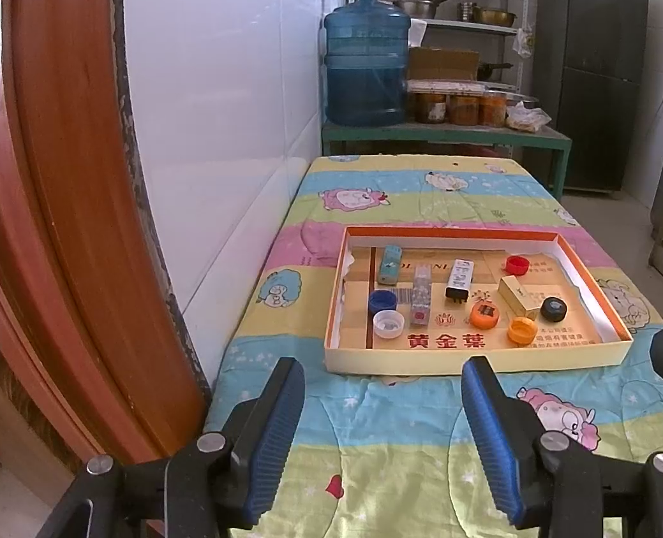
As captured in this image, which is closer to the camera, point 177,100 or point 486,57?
point 177,100

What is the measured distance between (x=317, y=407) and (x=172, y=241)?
0.178m

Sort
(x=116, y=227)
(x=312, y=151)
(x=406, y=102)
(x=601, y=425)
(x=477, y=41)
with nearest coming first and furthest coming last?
(x=116, y=227) → (x=601, y=425) → (x=312, y=151) → (x=406, y=102) → (x=477, y=41)

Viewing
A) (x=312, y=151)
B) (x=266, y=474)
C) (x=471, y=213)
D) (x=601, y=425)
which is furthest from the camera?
(x=312, y=151)

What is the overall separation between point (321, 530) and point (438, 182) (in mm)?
664

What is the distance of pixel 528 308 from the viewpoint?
1.218ft

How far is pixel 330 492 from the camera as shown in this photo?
0.247 metres

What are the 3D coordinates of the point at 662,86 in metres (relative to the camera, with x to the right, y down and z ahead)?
(1.917, -1.107, 1.507)

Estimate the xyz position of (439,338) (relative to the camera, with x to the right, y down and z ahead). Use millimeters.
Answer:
(105, 69, 372)

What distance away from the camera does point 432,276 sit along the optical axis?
456mm

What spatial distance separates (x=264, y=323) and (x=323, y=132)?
0.870 meters

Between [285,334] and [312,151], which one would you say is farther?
[312,151]

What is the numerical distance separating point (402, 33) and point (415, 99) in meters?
0.227

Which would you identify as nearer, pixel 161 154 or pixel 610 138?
pixel 161 154

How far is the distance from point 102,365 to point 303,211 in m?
0.470

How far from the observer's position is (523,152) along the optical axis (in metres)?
2.293

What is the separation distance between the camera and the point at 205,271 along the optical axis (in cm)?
35.2

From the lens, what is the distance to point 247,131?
457mm

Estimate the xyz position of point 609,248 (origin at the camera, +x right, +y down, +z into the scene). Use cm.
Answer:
(128.0, -9.5, 148.7)

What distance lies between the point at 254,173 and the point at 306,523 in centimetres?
40.7

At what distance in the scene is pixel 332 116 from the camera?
3.856 feet

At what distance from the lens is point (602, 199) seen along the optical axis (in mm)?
1961

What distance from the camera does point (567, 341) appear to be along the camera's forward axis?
349 millimetres
